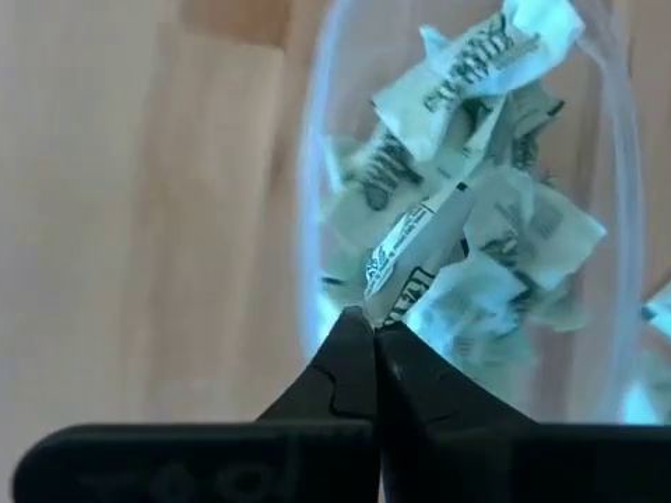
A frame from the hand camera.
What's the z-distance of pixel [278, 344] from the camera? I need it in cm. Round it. 16 centimeters.
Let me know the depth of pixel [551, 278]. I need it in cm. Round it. 13 centimeters.
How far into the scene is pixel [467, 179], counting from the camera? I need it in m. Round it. 0.13 meters.
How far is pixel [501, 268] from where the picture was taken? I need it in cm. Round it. 13 centimeters.
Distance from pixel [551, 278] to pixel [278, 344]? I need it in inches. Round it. 4 inches.
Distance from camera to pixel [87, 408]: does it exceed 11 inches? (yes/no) No.
